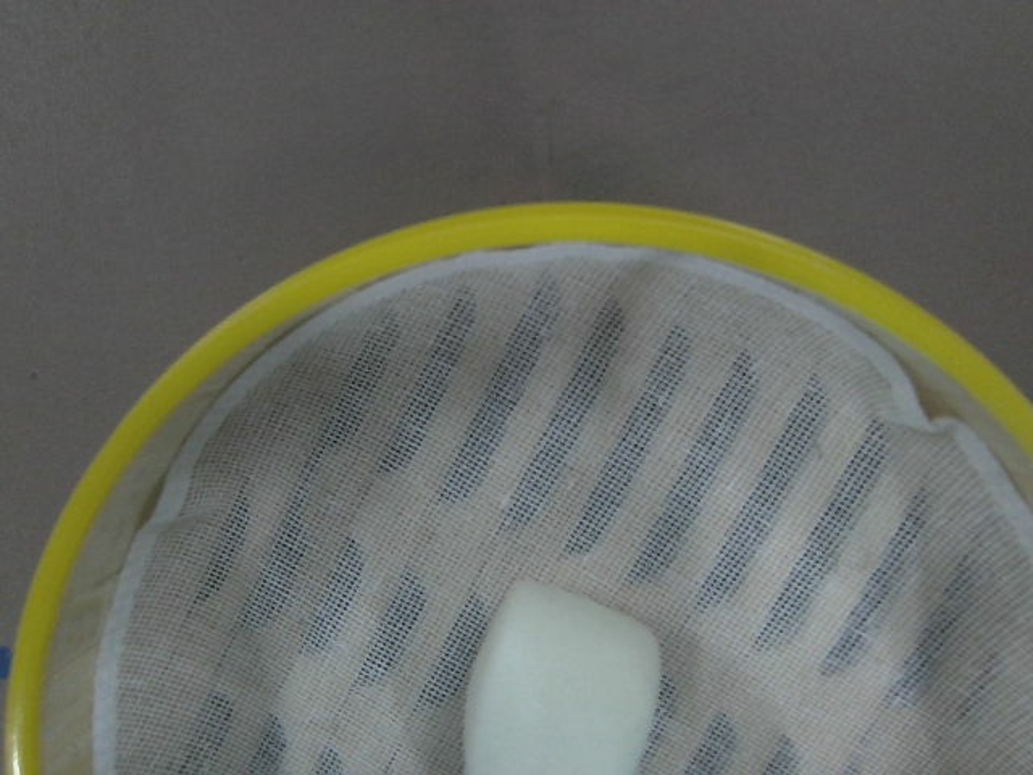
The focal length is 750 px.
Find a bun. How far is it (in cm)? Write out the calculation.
Pixel: (560, 696)
Endpoints: (470, 678), (659, 678)
Apparent span = 659 - 470 = 189 px
Physical span ≈ 3.9 cm
Distance from the camera = focal length · physical span / apparent span = 750 · 3.9 / 189 = 15.5 cm
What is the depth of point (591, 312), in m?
0.156
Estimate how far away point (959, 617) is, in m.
0.153
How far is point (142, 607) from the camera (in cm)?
16.1
